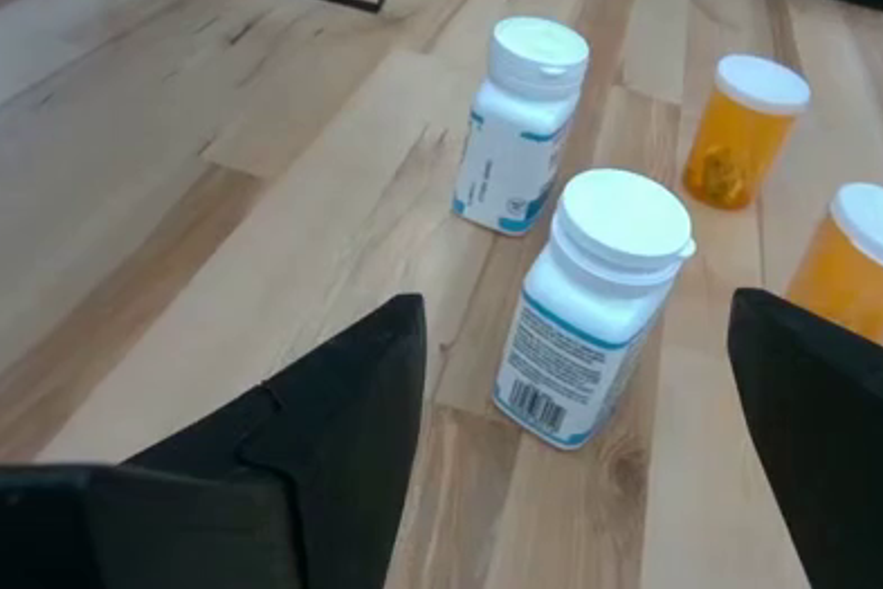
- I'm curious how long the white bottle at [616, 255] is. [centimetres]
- roughly 9.0 centimetres
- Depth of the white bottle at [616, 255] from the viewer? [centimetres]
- roughly 19.9 centimetres
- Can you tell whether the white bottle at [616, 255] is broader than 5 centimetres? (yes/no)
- no
